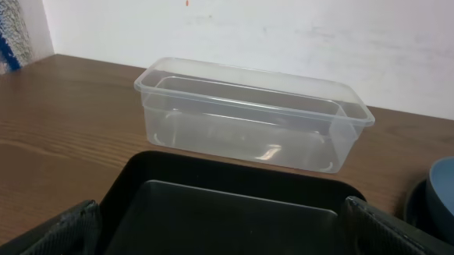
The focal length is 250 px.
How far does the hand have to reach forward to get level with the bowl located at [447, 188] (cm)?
about 19.6 cm
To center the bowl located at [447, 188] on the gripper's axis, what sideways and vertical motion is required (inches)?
right 12.1 in, down 6.2 in
